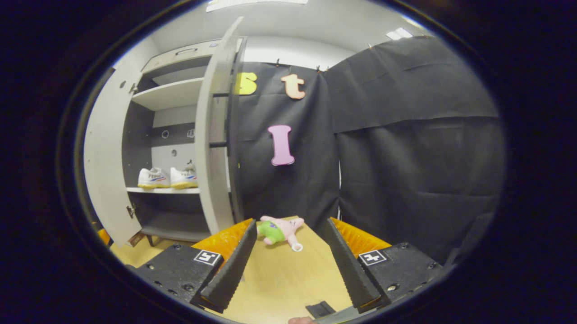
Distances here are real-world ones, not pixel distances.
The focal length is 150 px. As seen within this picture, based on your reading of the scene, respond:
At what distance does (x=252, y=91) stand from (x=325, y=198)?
1.073 meters

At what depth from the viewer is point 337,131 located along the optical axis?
3.354ft

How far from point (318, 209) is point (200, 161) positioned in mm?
1047

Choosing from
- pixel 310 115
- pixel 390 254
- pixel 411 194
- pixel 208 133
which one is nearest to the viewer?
pixel 390 254

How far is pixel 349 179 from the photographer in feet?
3.262

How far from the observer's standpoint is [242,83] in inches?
33.72

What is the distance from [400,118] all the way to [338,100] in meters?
0.532

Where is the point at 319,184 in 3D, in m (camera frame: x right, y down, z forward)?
(0.226, 0.163, 1.063)

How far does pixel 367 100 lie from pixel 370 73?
0.750ft

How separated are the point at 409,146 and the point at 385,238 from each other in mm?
673

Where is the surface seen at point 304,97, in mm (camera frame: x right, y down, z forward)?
(122, -607, 1015)

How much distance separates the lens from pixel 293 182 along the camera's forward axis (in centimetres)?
100.3

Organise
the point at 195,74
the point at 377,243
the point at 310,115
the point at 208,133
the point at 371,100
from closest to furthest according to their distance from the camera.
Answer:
the point at 377,243 < the point at 208,133 < the point at 195,74 < the point at 371,100 < the point at 310,115

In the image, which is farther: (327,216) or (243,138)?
(327,216)

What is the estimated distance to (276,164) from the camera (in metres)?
0.928

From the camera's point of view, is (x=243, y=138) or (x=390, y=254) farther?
(x=243, y=138)

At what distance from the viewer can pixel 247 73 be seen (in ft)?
2.854

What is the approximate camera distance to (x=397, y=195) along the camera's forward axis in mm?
628

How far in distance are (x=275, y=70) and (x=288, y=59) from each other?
0.261m

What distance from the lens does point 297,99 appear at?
3.292 feet

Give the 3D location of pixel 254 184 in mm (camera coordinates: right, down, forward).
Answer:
(-230, 137, 907)

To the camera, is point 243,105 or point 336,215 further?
point 336,215

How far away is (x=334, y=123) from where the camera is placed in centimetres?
104.0
